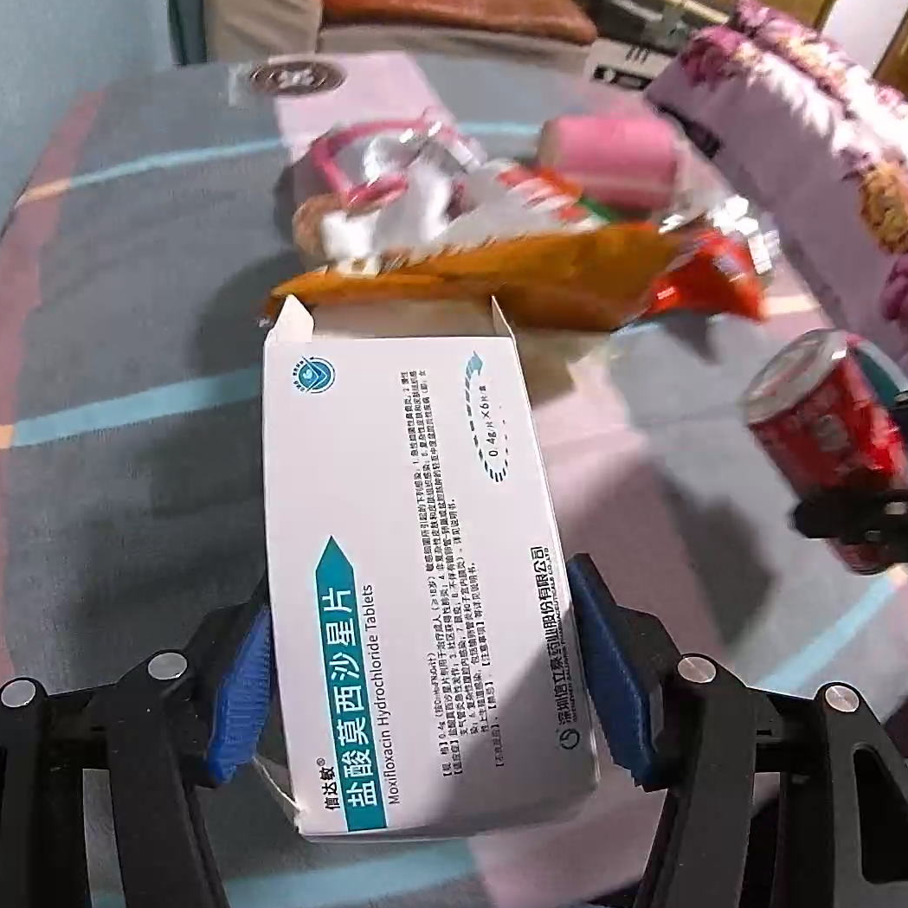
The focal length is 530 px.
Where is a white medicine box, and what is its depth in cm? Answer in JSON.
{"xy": [410, 563], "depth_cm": 10.5}
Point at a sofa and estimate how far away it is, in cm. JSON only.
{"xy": [445, 1], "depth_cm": 85.2}
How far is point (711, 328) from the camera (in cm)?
29.4
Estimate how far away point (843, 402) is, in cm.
14.7
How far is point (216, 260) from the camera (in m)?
0.258
